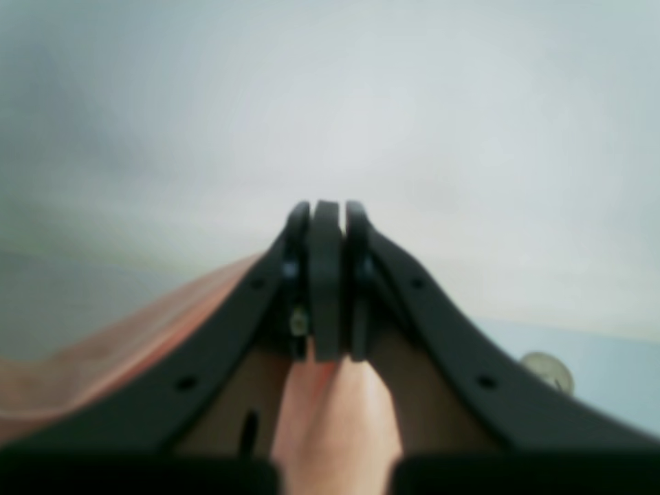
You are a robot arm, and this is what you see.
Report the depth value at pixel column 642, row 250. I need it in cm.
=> 54.5cm
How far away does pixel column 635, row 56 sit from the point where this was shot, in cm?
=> 41.1cm
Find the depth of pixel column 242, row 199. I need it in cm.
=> 62.3cm
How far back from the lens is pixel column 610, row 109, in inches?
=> 17.6in
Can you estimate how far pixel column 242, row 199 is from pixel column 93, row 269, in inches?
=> 11.4in
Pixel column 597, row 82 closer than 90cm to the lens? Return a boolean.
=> True
